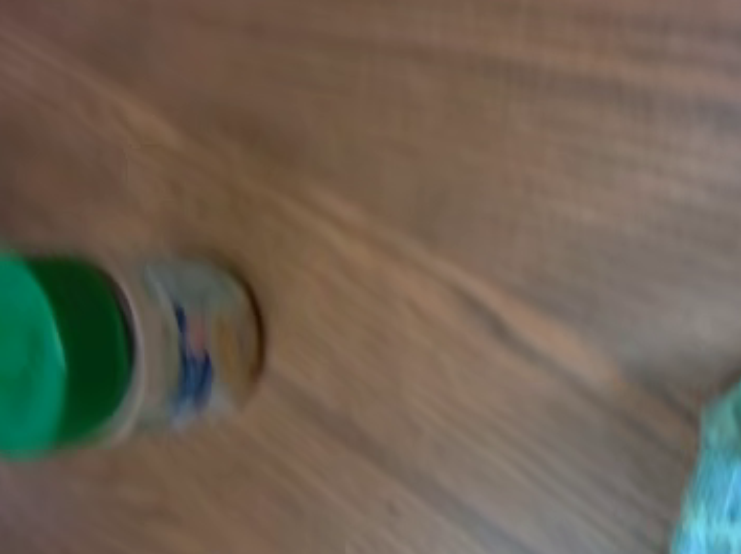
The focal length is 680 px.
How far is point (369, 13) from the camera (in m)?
0.238
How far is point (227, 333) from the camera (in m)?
0.253
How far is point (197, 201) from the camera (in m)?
0.282
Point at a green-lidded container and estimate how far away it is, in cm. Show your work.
Pixel: (34, 322)
Edges: (34, 258), (34, 454)
Span in the image = 454 - 258 = 196 px
Actual span ≈ 6.0 cm
Depth = focal length · actual span / span in the image = 680 · 6.0 / 196 = 20.8 cm
